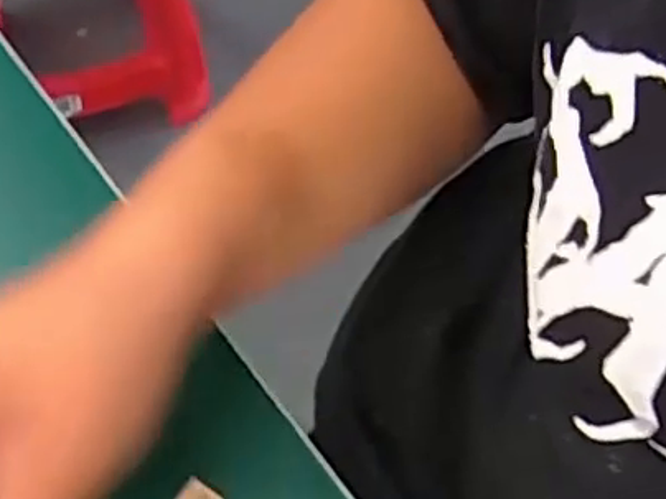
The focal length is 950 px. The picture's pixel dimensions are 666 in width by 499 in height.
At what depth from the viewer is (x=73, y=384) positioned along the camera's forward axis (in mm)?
293

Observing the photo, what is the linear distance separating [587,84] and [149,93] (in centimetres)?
111.8

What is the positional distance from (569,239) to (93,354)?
0.15 m

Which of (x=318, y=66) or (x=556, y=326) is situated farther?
(x=318, y=66)

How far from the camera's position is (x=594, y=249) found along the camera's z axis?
0.29 m

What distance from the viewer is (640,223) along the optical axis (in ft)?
0.88

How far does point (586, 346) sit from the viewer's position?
0.969 ft

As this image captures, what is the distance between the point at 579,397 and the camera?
1.001ft

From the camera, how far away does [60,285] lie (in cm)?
30.1

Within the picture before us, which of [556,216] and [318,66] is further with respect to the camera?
[318,66]

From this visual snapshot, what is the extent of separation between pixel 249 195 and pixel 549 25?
4.58 inches

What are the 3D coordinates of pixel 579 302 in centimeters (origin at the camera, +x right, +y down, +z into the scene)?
(7.5, 1.6, 29.5)

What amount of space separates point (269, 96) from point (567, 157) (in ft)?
0.40

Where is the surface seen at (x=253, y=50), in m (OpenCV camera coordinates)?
(-0.145, -0.362, 1.703)

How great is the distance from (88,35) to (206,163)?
127.1cm

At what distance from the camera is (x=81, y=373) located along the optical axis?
295 mm

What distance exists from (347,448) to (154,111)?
967mm

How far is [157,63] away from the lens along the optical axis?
1326 mm

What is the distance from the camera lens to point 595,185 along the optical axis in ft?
0.94

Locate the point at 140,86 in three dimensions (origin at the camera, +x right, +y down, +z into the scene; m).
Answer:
(-0.272, -0.231, 1.325)
